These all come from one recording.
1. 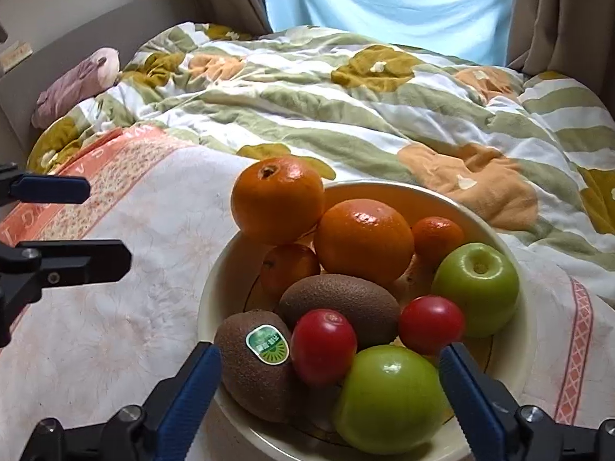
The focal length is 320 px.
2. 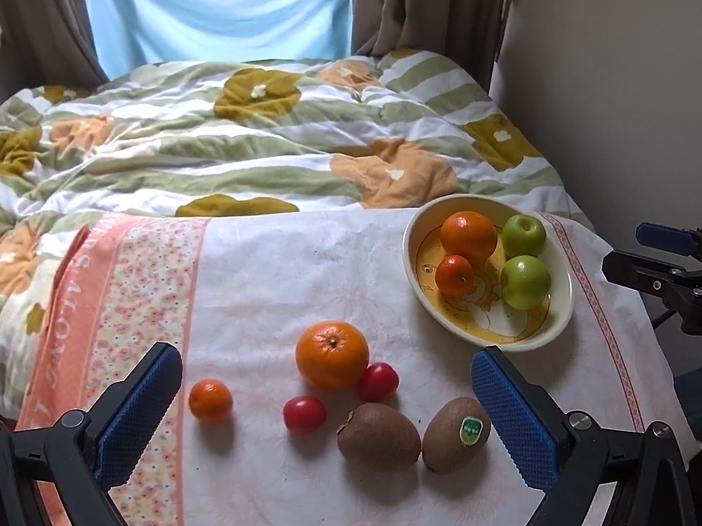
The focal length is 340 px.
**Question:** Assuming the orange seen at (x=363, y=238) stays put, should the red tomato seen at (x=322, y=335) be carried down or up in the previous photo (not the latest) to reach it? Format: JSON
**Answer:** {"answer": "up"}

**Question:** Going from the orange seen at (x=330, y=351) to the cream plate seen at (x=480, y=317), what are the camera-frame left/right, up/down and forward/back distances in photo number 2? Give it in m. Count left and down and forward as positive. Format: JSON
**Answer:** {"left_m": -0.147, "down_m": -0.010, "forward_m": 0.061}

